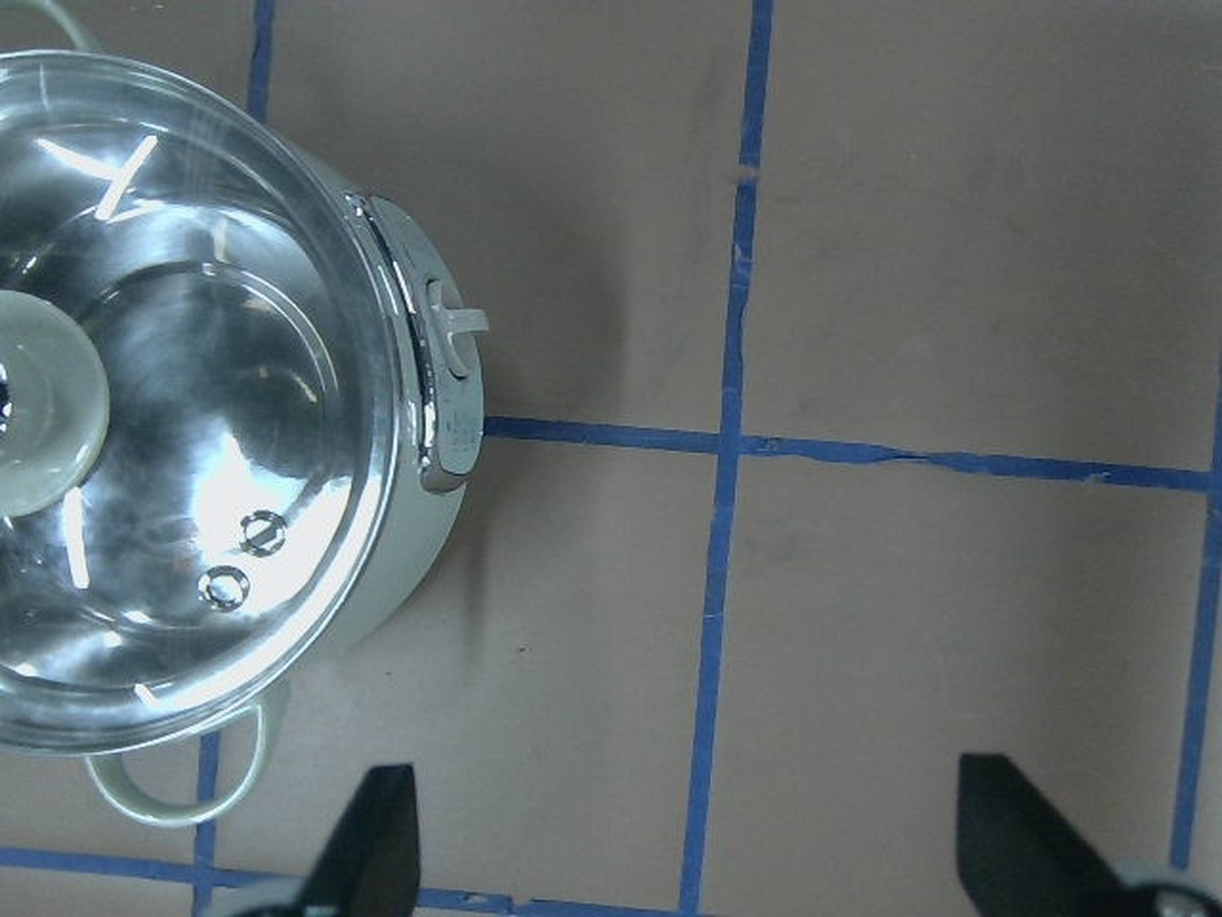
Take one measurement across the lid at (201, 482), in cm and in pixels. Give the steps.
Actual size ≈ 21.7 cm
Edges: (201, 88), (201, 723)
Apparent size = 723 - 88 = 635 px
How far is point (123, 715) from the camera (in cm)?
31.2
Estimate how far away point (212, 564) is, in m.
0.386
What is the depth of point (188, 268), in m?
0.385
